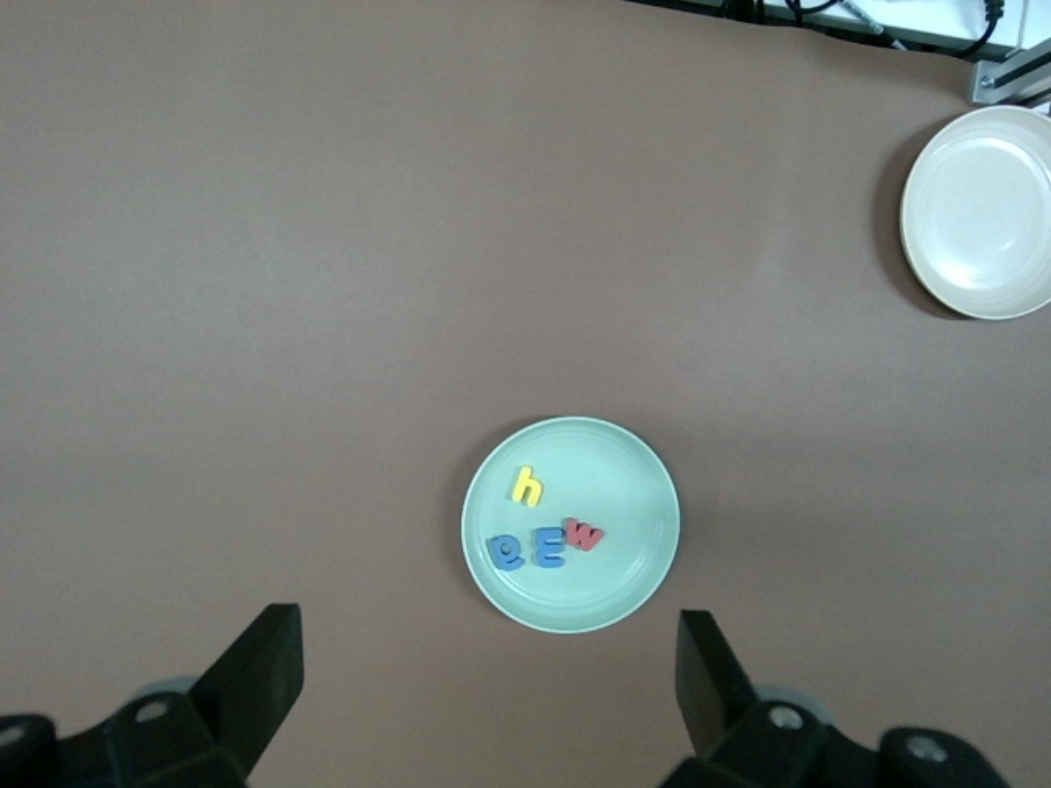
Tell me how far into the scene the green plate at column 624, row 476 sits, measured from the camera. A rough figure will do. ~0.60 m
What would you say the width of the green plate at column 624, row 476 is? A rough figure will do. ~0.20 m
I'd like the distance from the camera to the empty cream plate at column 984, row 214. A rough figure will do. ~0.62 m
